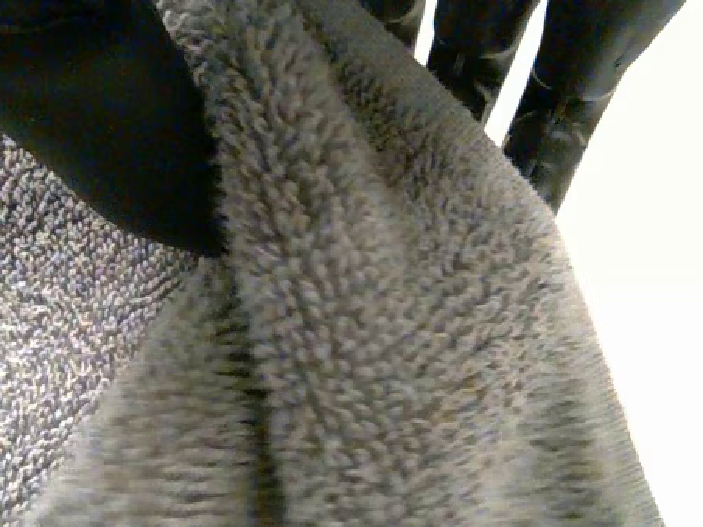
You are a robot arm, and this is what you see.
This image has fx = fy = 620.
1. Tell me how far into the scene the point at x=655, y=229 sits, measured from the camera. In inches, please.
20.7 inches or so.
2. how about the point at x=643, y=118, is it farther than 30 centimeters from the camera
Yep.
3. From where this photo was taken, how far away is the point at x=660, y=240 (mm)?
Estimated at 523 millimeters.
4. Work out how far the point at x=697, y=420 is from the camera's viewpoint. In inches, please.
19.8 inches, roughly.
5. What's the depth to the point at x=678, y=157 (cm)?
Around 51.3 centimeters.
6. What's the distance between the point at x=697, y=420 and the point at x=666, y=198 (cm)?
That's roughly 18.0 centimeters.
